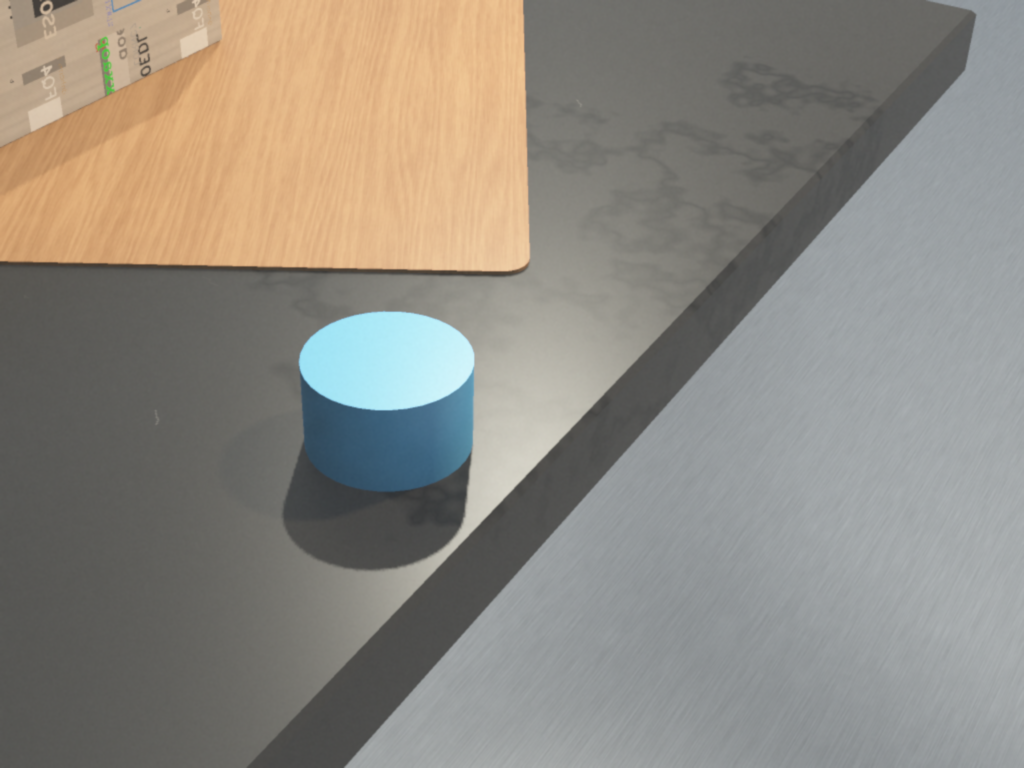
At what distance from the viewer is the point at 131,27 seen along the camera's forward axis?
55.6 centimetres

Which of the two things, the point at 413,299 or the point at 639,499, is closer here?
the point at 413,299

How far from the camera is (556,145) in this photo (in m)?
0.538

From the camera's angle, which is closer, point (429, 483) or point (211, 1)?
point (429, 483)

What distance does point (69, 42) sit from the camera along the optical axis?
53.3 centimetres

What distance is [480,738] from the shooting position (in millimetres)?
1280

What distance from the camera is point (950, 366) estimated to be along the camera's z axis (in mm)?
1743

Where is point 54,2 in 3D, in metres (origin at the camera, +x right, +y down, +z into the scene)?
(-0.152, -0.127, 0.521)

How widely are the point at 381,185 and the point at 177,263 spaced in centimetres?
7.7

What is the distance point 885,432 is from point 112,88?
1215 mm

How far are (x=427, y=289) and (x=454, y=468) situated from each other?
0.086m

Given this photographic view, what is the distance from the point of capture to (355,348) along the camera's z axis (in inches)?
15.30

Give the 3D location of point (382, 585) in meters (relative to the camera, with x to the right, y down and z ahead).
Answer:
(-0.029, 0.046, 0.354)

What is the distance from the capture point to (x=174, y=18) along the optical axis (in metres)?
0.573

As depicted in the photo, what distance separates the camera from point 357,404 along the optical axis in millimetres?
369

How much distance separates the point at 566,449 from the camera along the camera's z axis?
15.80 inches

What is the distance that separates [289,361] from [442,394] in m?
0.070

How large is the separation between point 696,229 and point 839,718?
0.905 metres

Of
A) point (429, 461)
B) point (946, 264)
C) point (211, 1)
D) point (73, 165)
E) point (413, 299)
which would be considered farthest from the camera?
point (946, 264)

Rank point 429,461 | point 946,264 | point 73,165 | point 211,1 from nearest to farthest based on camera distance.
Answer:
1. point 429,461
2. point 73,165
3. point 211,1
4. point 946,264

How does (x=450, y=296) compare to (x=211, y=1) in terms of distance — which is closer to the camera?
(x=450, y=296)

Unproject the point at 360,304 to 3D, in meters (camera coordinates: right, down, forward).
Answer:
(-0.044, -0.023, 0.451)

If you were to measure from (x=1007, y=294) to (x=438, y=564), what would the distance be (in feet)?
5.368
